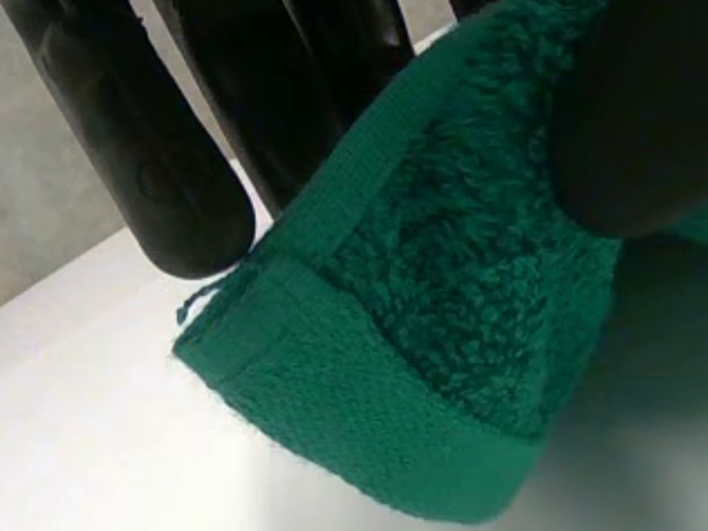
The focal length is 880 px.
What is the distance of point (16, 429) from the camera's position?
0.461 meters

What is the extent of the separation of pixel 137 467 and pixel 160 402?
0.044 metres

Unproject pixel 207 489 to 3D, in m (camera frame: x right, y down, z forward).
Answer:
(-0.051, 0.078, 0.311)

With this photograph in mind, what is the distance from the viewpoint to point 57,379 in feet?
1.597

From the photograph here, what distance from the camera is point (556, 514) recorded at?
0.693 ft

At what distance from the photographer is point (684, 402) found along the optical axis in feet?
0.711

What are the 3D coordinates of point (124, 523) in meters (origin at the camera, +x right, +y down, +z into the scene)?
(-0.082, 0.093, 0.323)

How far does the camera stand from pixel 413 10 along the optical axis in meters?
0.683

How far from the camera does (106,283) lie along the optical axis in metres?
0.591

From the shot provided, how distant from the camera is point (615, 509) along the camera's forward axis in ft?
0.663

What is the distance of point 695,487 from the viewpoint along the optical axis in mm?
193

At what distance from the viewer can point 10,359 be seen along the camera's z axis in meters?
0.566

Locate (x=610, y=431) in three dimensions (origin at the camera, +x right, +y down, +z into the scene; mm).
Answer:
(66, 43, 223)

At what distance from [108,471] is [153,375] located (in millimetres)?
65
